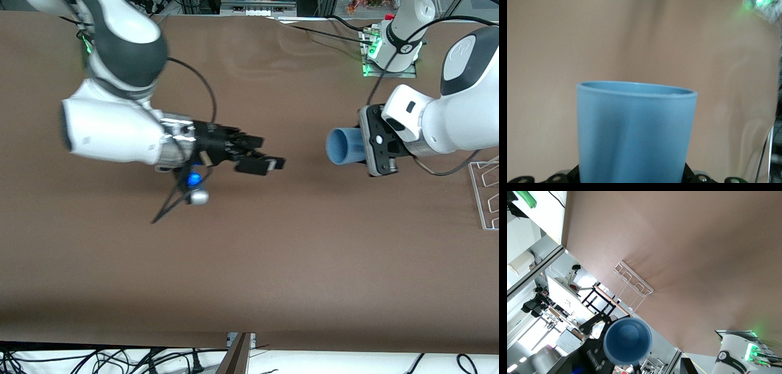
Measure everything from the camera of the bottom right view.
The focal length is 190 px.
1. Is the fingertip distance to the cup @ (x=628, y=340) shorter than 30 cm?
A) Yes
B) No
A)
